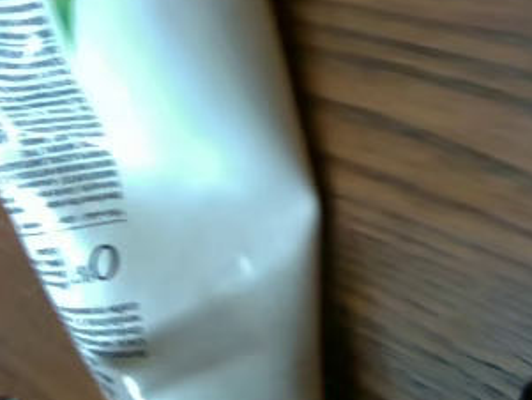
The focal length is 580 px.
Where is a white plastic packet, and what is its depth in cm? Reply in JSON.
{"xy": [133, 126], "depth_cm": 8.9}
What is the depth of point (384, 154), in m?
0.098
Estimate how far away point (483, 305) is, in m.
0.094
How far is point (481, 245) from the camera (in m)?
0.091
